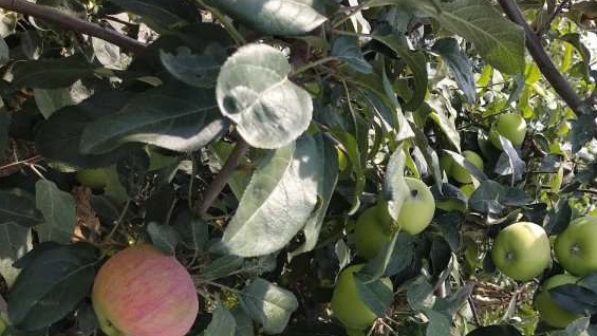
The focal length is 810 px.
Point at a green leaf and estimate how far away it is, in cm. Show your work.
Position in the image: (160, 120)
Edges: (82, 135), (219, 111)
Span in the image = √((219 - 82)² + (135 - 111)²) = 139 px
Real span ≈ 8.0 cm
Depth = focal length × real span / span in the image = 810 × 8.0 / 139 = 46.6 cm
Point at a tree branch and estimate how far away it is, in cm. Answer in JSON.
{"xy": [561, 80], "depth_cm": 86.6}
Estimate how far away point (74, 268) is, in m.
0.638
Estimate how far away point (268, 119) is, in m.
0.456
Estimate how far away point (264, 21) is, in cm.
45.8
